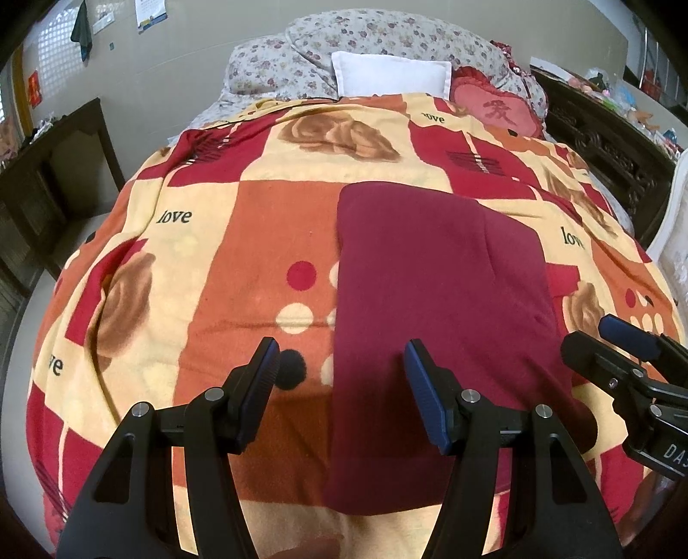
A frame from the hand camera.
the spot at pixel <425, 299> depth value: 16.9 cm
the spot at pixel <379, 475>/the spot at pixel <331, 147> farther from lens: The spot at pixel <331, 147>
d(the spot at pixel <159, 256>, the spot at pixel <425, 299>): 25.3 cm
